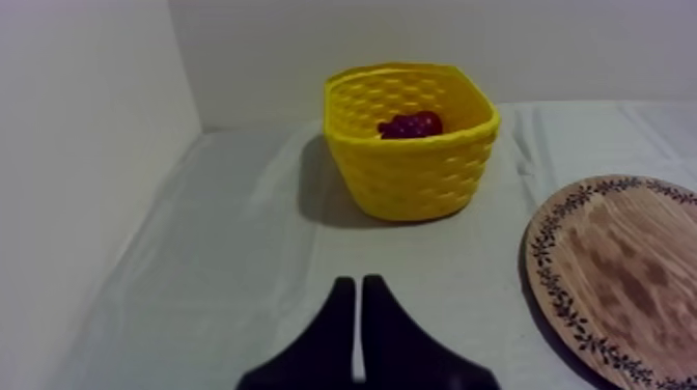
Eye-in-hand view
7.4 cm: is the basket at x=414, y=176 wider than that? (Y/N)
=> Y.
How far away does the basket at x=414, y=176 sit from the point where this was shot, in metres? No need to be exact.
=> 0.40 m.
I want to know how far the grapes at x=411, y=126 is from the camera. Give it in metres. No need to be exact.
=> 0.52 m.
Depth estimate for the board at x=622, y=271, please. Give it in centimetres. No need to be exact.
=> 33 cm.
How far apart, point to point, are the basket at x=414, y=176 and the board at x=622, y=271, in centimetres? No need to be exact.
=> 24 cm.
